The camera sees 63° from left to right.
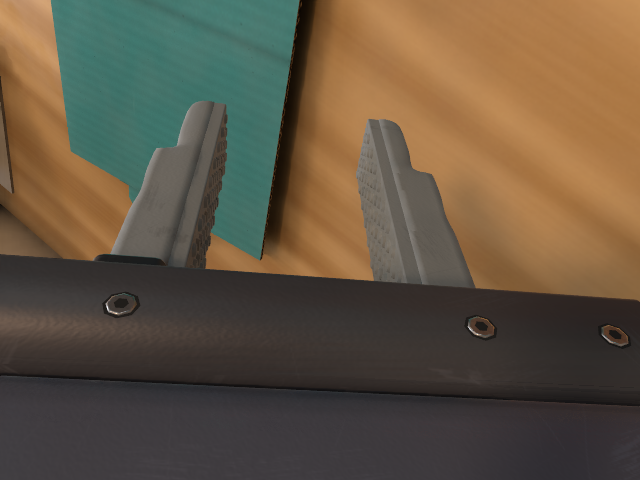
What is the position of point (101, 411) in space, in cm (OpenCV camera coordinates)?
(-2.4, 1.9, 5.7)

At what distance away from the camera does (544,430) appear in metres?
0.062

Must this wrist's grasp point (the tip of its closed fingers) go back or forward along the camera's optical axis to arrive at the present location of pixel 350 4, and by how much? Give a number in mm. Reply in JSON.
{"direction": "forward", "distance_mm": 108}

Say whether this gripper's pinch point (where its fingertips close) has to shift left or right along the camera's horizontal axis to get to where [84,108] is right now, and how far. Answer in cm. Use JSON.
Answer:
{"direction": "left", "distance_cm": 17.1}

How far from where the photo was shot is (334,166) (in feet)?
1.070

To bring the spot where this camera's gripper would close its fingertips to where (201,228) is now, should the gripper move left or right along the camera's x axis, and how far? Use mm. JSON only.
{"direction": "left", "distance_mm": 17}

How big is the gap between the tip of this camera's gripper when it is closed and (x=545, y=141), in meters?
0.148

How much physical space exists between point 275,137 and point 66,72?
189 mm

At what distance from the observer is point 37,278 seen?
72 millimetres

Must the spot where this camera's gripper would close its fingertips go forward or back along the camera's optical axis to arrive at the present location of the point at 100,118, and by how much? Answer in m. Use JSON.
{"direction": "forward", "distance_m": 0.232}

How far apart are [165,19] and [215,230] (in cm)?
14.5

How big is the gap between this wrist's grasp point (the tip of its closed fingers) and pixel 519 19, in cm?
13.6

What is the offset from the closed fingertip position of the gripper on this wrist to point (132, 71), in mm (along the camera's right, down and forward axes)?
(-118, -82, 190)

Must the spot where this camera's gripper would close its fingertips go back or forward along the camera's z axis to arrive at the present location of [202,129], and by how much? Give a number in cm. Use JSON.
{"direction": "back", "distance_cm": 2.4}

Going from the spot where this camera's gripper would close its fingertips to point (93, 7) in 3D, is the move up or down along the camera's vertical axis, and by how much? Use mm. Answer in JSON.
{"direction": "up", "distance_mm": 121}

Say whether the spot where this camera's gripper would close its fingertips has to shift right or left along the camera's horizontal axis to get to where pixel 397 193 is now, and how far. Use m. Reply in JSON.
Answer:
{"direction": "right", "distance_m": 0.026}

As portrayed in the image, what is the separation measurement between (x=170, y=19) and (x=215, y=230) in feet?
0.476

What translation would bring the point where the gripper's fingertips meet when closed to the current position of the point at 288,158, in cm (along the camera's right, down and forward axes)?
(-1.3, -2.3, 18.2)

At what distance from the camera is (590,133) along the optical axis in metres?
0.239

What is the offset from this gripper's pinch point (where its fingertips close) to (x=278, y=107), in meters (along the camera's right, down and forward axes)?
(-0.016, -0.046, 0.141)
